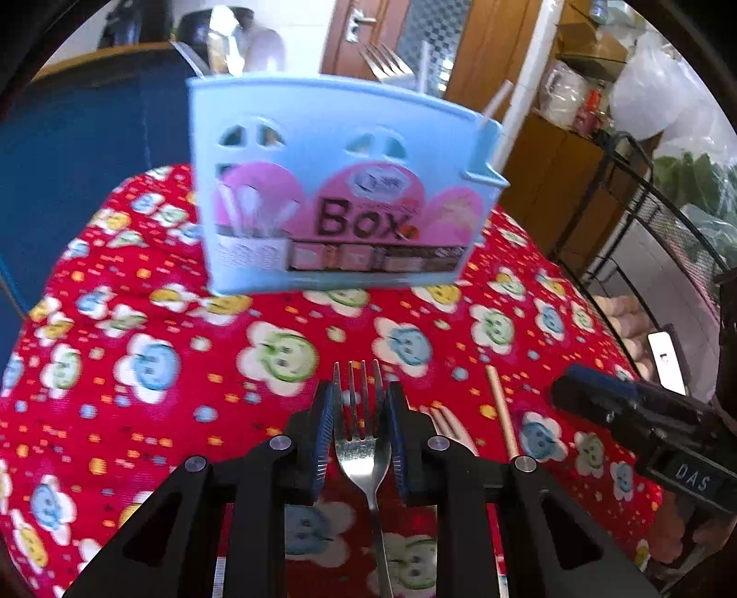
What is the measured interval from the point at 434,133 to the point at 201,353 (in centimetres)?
16.4

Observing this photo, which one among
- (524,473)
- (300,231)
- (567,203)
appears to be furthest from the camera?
(567,203)

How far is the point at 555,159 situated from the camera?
2.380ft

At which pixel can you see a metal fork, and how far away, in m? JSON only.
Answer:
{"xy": [362, 441], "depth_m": 0.116}

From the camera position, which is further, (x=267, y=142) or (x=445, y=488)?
(x=267, y=142)

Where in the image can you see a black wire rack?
[644, 221]

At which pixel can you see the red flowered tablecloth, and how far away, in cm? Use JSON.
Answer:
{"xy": [138, 367], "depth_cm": 11.6}

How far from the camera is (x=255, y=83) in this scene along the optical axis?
86 mm

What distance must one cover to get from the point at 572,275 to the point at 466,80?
1128 millimetres

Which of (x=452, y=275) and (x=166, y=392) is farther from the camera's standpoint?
(x=452, y=275)

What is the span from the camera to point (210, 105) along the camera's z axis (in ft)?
0.292

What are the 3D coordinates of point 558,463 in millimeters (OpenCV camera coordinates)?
(124, 94, 131)

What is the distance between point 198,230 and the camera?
0.726 feet

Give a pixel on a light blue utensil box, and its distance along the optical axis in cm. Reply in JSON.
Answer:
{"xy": [336, 184], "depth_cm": 13.1}

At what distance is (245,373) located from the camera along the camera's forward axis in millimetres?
135

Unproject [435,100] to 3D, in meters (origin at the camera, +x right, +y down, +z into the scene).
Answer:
(0.034, -0.102, 0.103)

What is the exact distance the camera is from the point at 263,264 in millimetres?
162

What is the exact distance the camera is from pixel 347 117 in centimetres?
10.6

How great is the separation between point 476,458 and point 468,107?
1437 mm

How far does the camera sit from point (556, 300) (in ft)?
0.765

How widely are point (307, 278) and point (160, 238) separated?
0.515 ft
